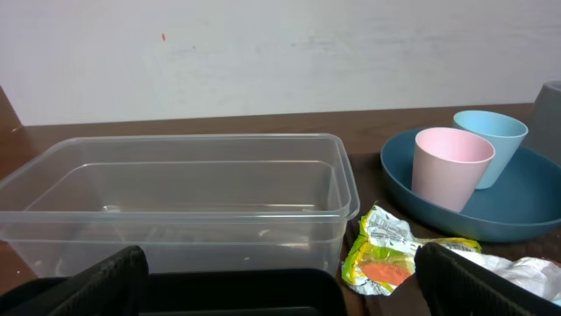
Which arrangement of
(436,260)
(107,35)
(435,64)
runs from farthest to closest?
(435,64) > (107,35) > (436,260)

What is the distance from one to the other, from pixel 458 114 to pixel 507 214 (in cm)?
13.0

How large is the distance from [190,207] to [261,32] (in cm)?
34.6

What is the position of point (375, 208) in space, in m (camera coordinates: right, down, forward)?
(0.098, 0.053, 0.301)

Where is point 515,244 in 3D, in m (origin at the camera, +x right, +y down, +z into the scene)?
(0.243, 0.089, 0.293)

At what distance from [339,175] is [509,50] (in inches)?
21.11

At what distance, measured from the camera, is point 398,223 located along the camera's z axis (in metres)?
0.29

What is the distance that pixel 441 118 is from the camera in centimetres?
56.4

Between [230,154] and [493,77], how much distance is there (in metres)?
0.58

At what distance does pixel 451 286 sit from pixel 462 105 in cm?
65.7

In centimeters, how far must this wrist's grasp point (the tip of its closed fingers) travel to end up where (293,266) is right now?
16.2

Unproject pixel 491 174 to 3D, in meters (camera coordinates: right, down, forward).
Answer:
(0.254, 0.019, 0.343)

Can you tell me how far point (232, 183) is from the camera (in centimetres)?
35.6

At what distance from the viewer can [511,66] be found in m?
0.57

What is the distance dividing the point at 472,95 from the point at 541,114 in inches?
7.79

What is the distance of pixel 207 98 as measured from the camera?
0.59 metres

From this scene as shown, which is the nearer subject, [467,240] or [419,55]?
[467,240]

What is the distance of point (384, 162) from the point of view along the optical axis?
36.2 cm

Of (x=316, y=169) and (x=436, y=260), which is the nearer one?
(x=436, y=260)

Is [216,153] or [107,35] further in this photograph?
[107,35]

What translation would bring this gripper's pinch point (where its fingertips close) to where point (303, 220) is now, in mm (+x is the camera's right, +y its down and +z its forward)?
(17, 13, 119)

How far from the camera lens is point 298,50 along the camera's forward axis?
0.55m

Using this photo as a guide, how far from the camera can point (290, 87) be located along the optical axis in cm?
58.5

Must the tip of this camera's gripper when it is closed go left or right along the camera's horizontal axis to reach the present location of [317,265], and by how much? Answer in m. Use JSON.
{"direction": "right", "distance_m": 0.031}

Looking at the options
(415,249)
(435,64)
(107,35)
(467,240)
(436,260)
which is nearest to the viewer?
(436,260)

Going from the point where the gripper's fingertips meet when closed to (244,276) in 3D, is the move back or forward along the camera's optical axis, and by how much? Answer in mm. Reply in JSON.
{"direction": "forward", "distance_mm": 135}

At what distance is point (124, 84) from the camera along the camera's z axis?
57.4cm
